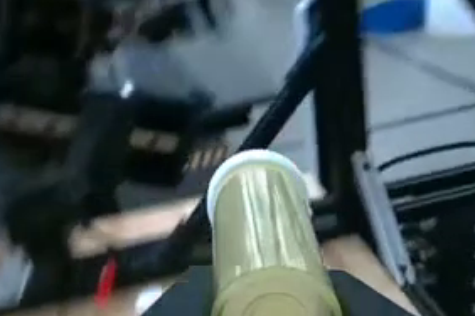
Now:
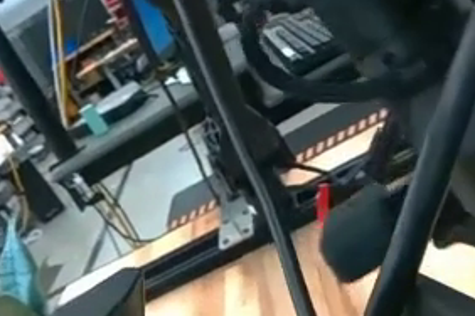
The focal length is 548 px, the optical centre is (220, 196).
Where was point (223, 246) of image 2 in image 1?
out of view
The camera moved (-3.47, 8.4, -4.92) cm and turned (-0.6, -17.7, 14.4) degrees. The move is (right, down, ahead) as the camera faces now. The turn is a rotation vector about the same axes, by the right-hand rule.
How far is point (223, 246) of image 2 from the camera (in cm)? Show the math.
Match in image 1: out of view, so can't triangulate
Depth ≈ 70.8 cm
